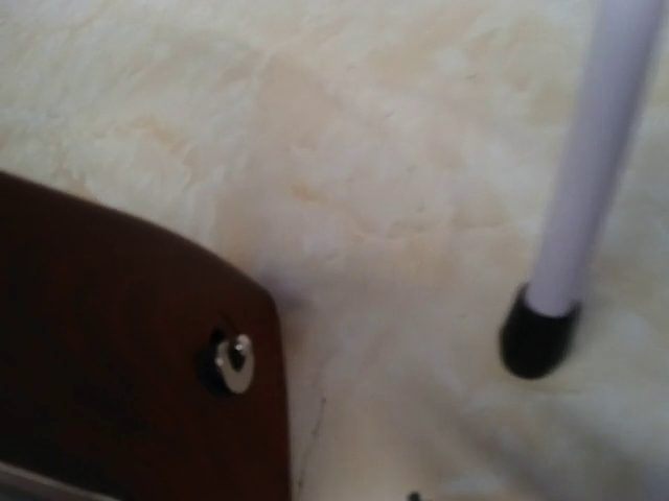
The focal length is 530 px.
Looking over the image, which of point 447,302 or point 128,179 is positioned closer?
point 447,302

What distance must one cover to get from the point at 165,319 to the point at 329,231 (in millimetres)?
90

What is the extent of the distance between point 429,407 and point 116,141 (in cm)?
21.2

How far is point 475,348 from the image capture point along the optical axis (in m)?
0.16

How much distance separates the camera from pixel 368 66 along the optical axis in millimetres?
232

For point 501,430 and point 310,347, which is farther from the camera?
point 310,347

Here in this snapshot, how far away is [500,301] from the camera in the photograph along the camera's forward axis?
16.4 centimetres

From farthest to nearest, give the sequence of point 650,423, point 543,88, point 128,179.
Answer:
1. point 128,179
2. point 543,88
3. point 650,423

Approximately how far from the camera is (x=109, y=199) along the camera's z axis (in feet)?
0.82

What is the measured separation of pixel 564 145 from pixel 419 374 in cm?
9.7

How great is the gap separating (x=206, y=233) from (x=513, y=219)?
122mm

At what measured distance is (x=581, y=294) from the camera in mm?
156

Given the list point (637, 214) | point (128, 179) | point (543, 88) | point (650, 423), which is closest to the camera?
point (650, 423)

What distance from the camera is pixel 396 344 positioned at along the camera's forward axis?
17.0 cm

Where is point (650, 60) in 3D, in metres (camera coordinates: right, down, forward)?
(0.060, -0.036, 0.088)

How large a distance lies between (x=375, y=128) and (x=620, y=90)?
12.9 cm

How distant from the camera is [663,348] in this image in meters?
0.14

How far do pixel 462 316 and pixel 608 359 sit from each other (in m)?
0.05

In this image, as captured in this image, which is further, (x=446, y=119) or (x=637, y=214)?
(x=446, y=119)

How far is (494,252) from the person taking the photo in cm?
17.2

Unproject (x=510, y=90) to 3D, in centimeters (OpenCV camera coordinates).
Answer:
(7.2, -6.4, 20.0)

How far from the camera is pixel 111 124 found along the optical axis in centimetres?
28.0

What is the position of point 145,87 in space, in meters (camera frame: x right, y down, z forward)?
(-0.103, -0.092, 0.284)
